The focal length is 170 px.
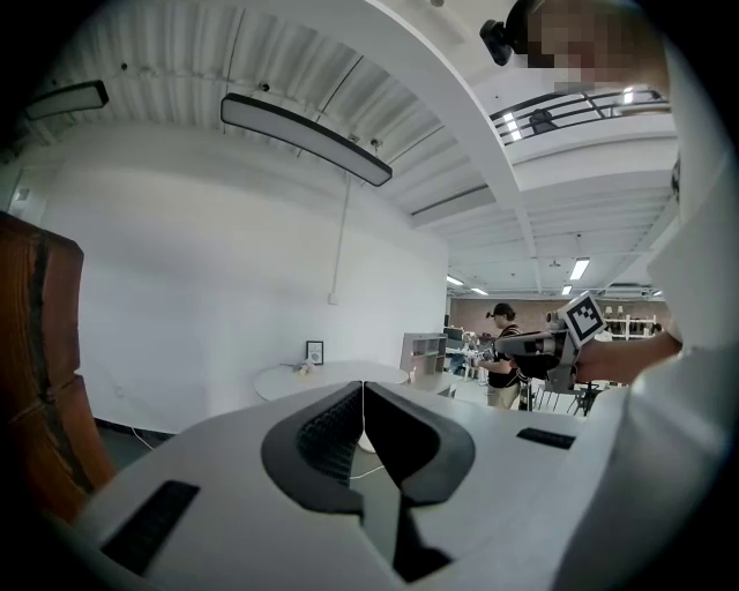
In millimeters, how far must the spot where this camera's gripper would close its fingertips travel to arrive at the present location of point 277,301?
1332

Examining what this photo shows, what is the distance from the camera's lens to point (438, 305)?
8.493ft

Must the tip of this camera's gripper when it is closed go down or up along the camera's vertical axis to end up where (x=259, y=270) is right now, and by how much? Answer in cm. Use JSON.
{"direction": "up", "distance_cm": 25.0}

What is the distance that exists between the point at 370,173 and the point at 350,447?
1.393 meters

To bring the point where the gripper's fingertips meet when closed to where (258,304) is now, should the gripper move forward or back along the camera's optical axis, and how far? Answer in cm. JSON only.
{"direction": "forward", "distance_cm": 104.6}

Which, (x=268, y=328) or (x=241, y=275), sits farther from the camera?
(x=268, y=328)

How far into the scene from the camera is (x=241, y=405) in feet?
3.436

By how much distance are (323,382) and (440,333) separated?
2139 millimetres

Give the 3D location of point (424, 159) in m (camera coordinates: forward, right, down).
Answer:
(1.256, 0.500, -1.211)

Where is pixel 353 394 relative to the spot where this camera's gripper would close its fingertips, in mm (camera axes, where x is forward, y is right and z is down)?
(-16, -16, 4)

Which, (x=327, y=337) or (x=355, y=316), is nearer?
(x=327, y=337)

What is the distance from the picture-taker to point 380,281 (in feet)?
6.124

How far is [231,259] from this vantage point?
1.029m

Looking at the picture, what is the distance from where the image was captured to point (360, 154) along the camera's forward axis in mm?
918

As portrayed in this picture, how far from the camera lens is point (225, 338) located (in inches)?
39.86

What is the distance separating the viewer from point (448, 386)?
2.026 metres

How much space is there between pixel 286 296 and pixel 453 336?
13.905 ft

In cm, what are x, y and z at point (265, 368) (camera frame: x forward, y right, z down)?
(117.9, -79.2, 55.5)

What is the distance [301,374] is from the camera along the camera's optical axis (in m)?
1.145

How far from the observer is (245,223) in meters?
1.072

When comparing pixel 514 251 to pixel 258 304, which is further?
pixel 514 251

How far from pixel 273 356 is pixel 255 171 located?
4.867 ft

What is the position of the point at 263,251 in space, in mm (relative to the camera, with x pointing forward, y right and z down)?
(1170, -775, -347)

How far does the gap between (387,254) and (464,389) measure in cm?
368.4

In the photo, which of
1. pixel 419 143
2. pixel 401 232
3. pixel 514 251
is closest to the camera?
pixel 419 143

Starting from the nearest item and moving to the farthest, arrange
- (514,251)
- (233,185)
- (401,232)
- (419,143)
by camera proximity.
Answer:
1. (233,185)
2. (419,143)
3. (401,232)
4. (514,251)

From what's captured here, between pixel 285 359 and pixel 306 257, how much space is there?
84.8 cm
